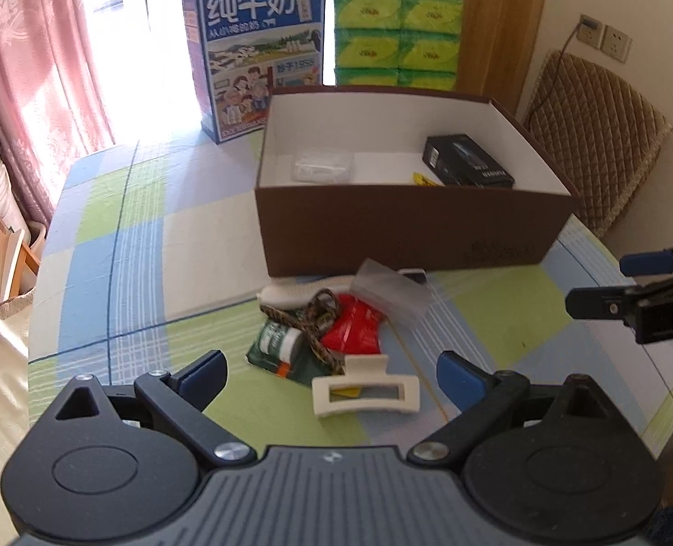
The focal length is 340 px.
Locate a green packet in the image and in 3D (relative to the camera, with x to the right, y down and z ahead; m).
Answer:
[278,346], at (-0.050, 0.063, 0.286)

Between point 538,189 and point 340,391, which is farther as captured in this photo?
point 538,189

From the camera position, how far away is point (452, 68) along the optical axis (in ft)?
1.93

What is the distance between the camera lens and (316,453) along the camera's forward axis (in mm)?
60

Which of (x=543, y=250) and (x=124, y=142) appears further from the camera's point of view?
(x=124, y=142)

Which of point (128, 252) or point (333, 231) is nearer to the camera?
point (333, 231)

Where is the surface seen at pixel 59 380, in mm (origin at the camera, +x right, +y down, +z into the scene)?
(-299, 117, 262)

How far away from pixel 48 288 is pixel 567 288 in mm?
684

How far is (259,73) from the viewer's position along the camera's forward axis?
48.4 cm

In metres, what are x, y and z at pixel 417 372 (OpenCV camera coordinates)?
(0.075, 0.093, 0.300)

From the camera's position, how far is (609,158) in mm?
642

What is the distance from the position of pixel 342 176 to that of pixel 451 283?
0.683 ft

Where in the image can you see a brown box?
[412,227]

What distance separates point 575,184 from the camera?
2.514 ft

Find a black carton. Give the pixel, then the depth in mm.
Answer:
(469, 166), 433 mm

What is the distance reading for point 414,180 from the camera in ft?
1.45

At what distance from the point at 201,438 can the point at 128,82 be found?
156.3cm

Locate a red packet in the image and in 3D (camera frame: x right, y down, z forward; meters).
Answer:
(355, 330), at (0.017, 0.051, 0.297)

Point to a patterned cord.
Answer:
(314, 316)

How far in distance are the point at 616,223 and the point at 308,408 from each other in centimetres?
98.7

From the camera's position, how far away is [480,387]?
99mm

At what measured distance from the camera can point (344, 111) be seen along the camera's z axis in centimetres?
45.9

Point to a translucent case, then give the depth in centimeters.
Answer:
[392,289], 31.5 centimeters
